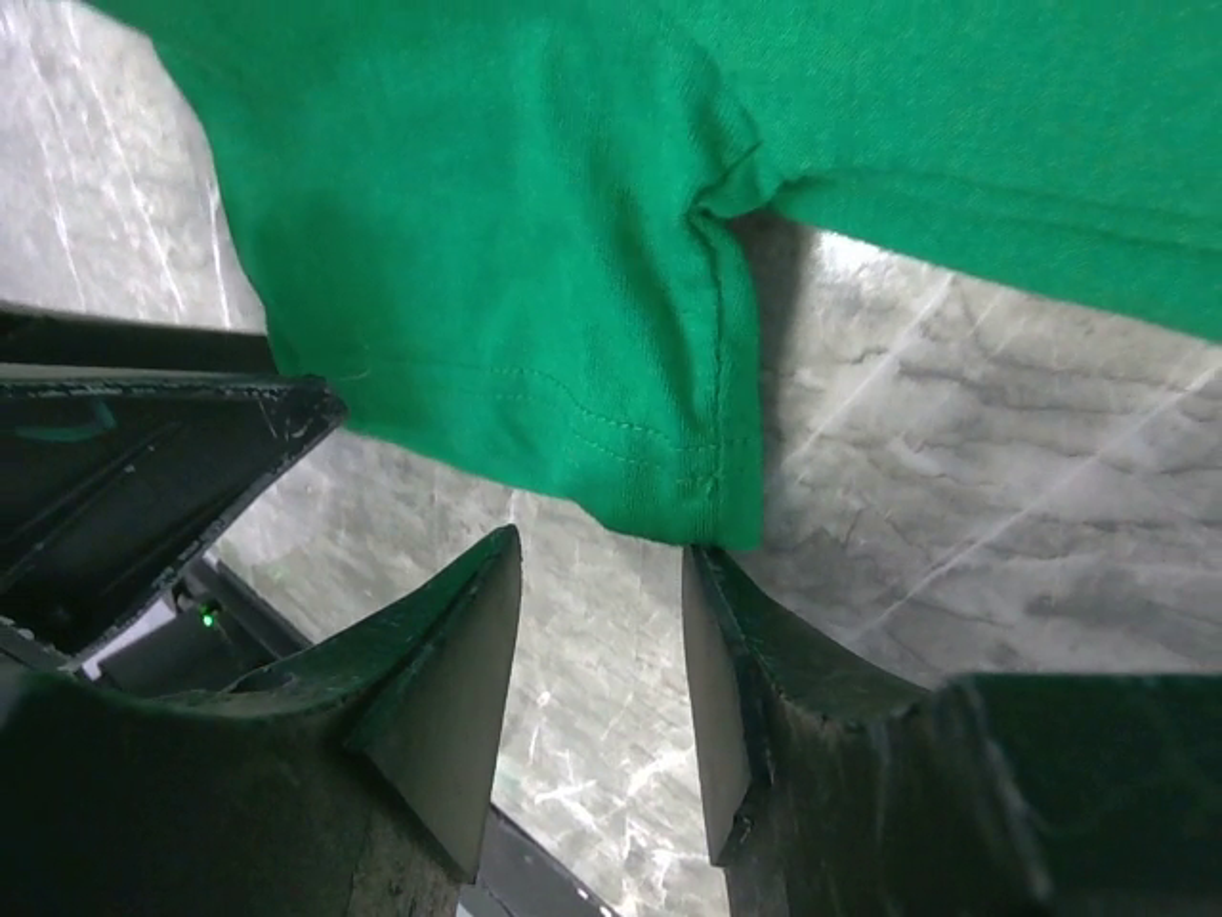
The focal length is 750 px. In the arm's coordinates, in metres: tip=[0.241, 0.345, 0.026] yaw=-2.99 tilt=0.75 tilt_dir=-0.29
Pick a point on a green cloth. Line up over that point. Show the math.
Green cloth: at (482, 191)
Where the gripper would land: (641, 517)
Error right in the picture ≈ -0.033 m
Error up in the picture ≈ 0.062 m
Picture right, in the arm's axes = (cos(yaw), sin(yaw)) = (cos(-2.99), sin(-2.99)) = (-0.989, -0.151)
Picture up, in the arm's axes = (-sin(yaw), cos(yaw)) = (0.151, -0.989)
Move = error right × picture right + error up × picture up = -0.033 × (-0.989, -0.151) + 0.062 × (0.151, -0.989) = (0.042, -0.056) m
Target = tip + move = (0.241, 0.345) + (0.042, -0.056) = (0.283, 0.289) m
Distance to move = √(0.042² + (-0.056)²) = 0.070 m
Lined up before moving (within 0.02 m)? 0.070 ≥ 0.02, so no
